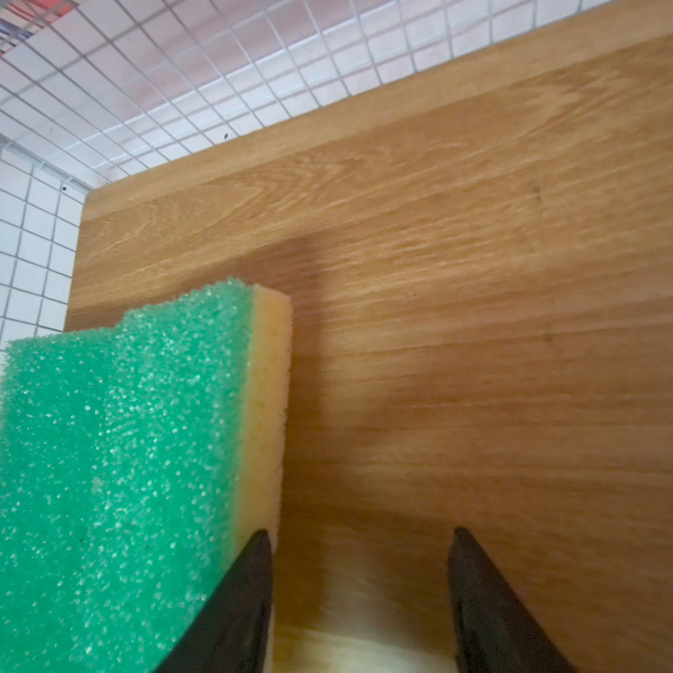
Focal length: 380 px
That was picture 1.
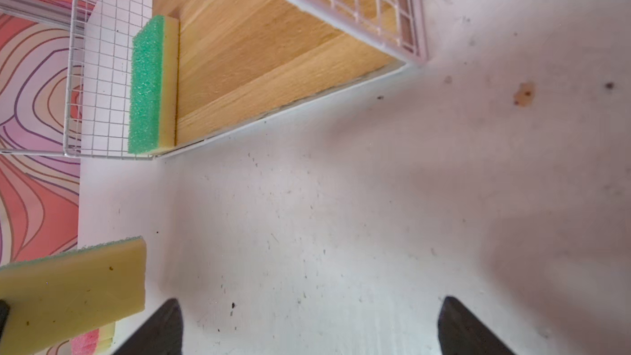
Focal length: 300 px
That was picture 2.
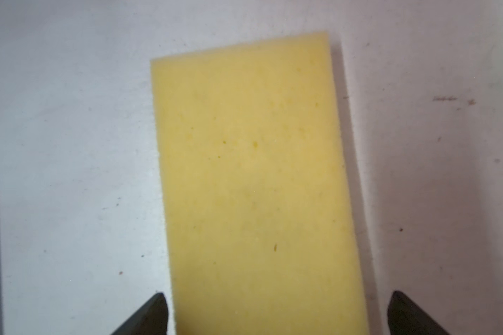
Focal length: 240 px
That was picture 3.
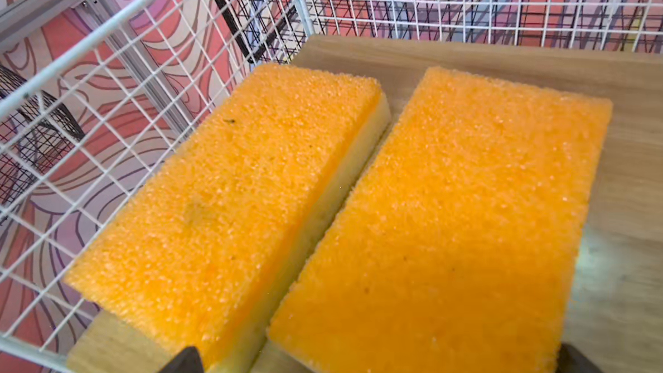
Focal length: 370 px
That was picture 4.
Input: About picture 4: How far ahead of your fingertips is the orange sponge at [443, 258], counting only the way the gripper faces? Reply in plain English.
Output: Depth-wise, along the approach, the orange sponge at [443, 258] lies in front of the fingers by 0.019 meters.
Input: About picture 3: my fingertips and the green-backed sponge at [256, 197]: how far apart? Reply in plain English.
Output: The straight-line distance between the gripper tips and the green-backed sponge at [256, 197] is 0.042 meters.
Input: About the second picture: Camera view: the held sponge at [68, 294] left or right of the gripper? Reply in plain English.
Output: With the gripper as reference, the held sponge at [68, 294] sits to the left.
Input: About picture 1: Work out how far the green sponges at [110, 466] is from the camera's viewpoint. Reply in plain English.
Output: The green sponges at [110, 466] sits 0.117 meters from the camera.
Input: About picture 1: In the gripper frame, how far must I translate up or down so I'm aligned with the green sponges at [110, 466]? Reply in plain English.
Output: In the gripper frame, the vertical correction needed to align with the green sponges at [110, 466] is 0.002 meters up.
